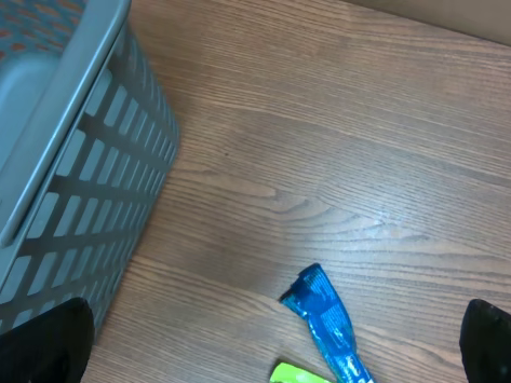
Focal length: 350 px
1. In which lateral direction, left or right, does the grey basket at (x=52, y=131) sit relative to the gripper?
left
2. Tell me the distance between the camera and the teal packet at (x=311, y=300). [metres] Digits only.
0.379
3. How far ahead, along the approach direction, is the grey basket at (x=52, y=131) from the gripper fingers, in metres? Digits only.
0.076
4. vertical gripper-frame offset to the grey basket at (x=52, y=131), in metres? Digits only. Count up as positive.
+0.031
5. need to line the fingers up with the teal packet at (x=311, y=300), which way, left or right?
right
